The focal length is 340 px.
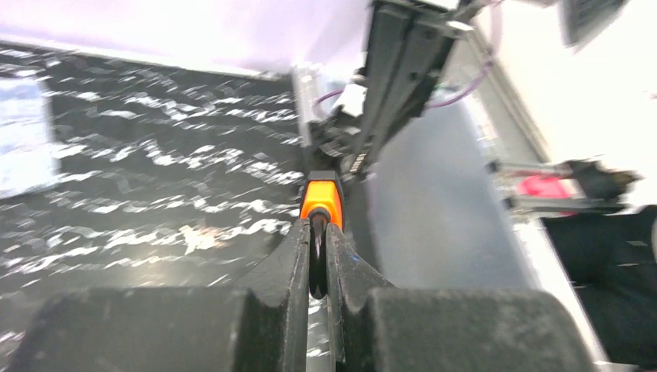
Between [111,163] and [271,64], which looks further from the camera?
[271,64]

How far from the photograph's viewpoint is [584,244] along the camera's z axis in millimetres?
938

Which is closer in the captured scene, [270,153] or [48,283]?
[48,283]

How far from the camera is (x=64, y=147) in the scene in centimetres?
55.2

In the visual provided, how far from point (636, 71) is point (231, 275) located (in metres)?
2.373

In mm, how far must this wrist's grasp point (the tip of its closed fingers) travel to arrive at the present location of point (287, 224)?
469

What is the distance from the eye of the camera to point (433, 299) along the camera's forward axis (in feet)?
0.108

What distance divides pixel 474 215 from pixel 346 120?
1.317 ft

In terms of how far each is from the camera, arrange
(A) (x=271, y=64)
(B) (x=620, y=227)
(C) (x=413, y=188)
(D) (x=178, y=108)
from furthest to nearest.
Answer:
(B) (x=620, y=227) → (A) (x=271, y=64) → (C) (x=413, y=188) → (D) (x=178, y=108)

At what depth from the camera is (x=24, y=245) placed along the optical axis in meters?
0.466

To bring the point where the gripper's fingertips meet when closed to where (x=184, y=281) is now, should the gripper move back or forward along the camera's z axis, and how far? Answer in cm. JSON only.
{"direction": "forward", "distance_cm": 36.0}

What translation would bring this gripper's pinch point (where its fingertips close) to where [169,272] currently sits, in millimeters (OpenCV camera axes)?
(-231, 109, 358)

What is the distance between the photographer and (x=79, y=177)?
1.756ft

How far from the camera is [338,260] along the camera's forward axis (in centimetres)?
9.7

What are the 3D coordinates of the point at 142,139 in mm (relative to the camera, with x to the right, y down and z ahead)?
(-326, -91, 606)

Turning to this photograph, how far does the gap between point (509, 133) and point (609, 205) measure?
54.28 inches

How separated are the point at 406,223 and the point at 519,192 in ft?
1.222

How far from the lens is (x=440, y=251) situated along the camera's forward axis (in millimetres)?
690

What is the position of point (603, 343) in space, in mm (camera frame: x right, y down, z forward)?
(711, 391, 839)

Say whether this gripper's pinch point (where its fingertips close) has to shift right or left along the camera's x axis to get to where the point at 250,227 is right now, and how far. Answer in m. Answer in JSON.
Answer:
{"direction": "left", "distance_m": 0.123}

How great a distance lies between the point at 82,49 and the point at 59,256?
433mm

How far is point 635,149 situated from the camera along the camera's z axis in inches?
64.98

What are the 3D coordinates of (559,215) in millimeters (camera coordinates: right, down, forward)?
(644, 70, 900)

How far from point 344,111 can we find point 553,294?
0.612 metres

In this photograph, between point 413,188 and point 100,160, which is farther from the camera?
point 413,188

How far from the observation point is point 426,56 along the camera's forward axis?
0.847 feet

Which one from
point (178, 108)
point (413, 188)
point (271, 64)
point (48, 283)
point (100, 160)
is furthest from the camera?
point (271, 64)
